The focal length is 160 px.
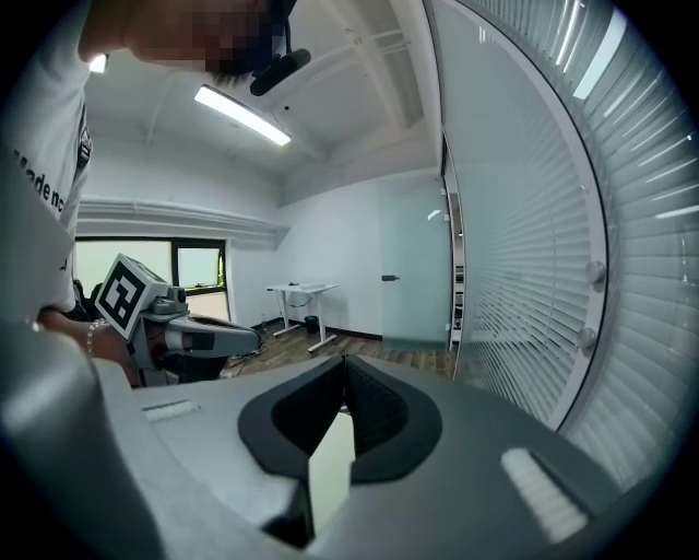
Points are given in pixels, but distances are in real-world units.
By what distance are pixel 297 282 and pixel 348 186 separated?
6.553 feet

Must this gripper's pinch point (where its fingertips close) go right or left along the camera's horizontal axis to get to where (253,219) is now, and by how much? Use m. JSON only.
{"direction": "left", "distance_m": 1.543}

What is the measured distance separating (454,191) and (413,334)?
196.5 cm

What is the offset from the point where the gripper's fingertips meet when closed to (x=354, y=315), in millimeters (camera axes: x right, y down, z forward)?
(135, 607, 2480)

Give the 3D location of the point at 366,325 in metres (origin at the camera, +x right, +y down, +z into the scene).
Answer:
(0.313, 0.797, 2.494)

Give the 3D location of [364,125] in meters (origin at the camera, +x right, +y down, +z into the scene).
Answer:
(0.292, -2.429, 2.133)

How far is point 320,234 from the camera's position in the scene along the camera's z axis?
2.795 metres

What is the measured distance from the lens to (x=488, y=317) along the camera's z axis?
0.605m

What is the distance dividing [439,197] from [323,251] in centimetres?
193.1

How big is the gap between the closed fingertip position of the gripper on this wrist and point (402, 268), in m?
2.139

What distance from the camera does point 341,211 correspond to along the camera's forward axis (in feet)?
8.393

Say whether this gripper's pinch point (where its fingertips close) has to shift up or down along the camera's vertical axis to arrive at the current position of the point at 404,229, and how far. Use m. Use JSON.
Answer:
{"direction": "up", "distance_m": 0.647}

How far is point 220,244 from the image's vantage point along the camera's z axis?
8.534 feet

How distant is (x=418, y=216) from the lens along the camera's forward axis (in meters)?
1.951

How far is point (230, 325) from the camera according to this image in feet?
0.595

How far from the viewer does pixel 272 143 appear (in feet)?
7.329

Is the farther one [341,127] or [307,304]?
[307,304]

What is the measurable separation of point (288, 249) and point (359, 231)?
1.595 meters

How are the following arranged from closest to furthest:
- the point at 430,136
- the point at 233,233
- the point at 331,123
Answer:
the point at 430,136, the point at 331,123, the point at 233,233

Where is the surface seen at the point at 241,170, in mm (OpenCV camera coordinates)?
(-1962, -1959, 2483)

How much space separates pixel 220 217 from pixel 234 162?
3.920 ft

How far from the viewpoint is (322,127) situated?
6.961ft

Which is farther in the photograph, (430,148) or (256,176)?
(256,176)

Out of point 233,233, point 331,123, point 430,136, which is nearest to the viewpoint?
point 430,136

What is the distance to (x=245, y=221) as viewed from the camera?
8.124 feet

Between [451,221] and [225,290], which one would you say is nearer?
[451,221]

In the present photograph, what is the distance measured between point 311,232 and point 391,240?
57.90 inches
